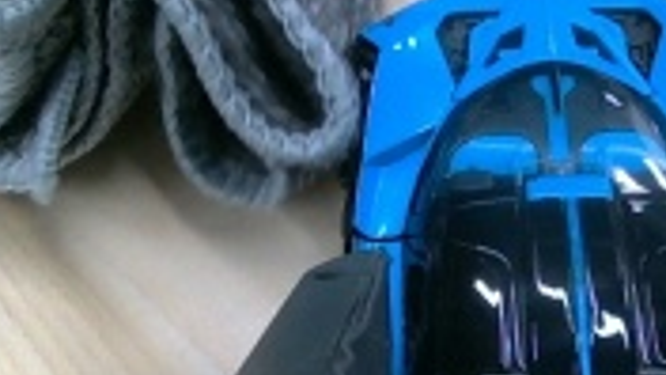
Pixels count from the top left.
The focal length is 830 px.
In this image, which is closer: pixel [138, 210] or pixel [304, 350]?
Pixel [304, 350] is closest.

How far away does pixel [656, 259] sit from the point where this was shot, in mm?
It's 85 mm away.

For pixel [202, 248] and pixel [611, 232], which is farther from the camera?
The more distant is pixel [202, 248].

Estimate the distance from the camera to pixel [380, 255]. In mm, please.
About 93 mm from the camera.

Camera-to-pixel [505, 350] range, in mm?
The camera is 83 mm from pixel [505, 350].

Let me check the distance from pixel [380, 255] to pixel [138, 210]. In mm, please.
That's roughly 78 mm.

